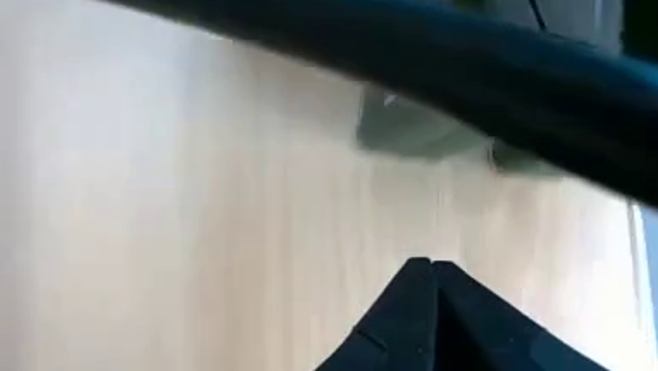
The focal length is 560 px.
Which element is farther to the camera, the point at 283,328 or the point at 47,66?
the point at 47,66

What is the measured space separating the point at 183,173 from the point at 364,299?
6.6 centimetres

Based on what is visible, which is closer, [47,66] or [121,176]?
[121,176]

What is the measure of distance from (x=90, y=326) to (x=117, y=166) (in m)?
0.066

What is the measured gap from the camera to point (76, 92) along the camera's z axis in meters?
0.202

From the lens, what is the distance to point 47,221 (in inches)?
7.67

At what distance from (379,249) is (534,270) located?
0.057 m

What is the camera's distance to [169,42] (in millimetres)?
167

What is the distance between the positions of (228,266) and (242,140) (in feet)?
0.121

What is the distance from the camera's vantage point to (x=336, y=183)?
6.84 inches

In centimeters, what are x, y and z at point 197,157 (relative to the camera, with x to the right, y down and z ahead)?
(-3.8, -0.8, 16.6)

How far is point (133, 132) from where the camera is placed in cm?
16.3

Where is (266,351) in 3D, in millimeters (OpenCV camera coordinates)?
(-18, 48, 164)

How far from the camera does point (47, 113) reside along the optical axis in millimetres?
199

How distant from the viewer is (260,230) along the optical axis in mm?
167

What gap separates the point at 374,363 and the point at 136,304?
4.33 inches

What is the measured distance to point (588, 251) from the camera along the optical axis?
19.2 cm

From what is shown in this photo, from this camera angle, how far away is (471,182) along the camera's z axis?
0.185 m

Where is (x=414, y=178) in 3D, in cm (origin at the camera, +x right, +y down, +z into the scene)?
(2.8, -0.2, 18.0)

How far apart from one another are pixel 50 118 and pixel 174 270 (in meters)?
0.079
